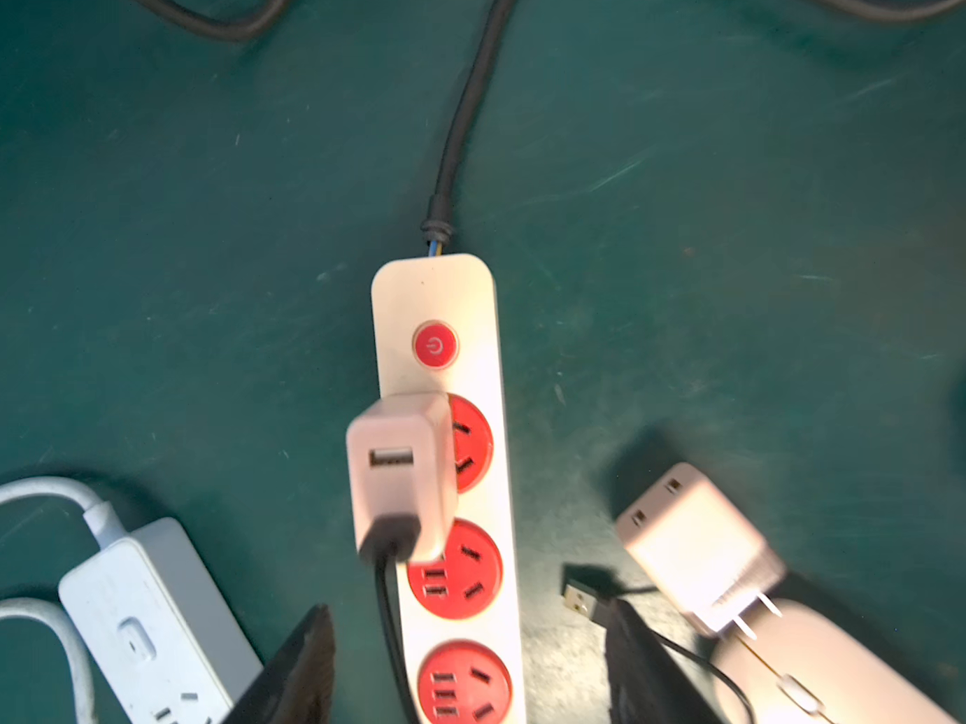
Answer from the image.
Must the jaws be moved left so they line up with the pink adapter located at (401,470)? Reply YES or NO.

YES.

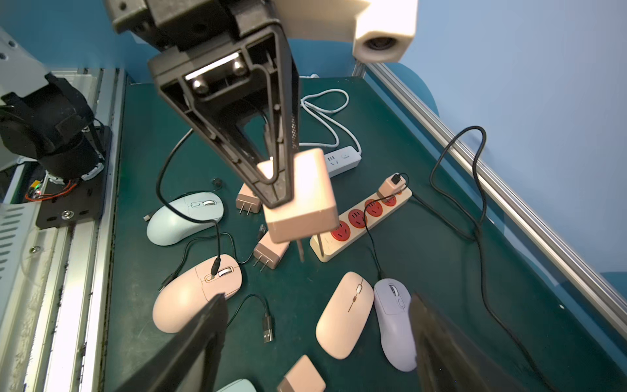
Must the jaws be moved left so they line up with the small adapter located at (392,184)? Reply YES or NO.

NO.

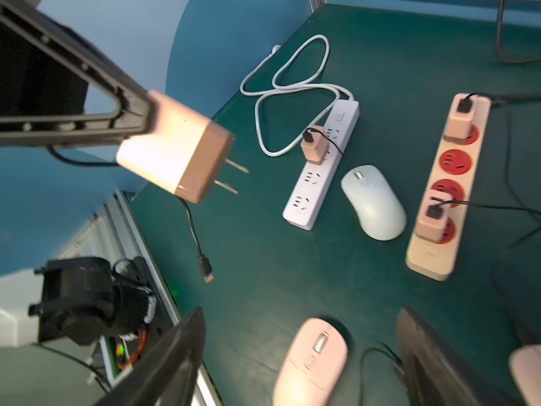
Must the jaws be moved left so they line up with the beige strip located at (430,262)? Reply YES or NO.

NO.

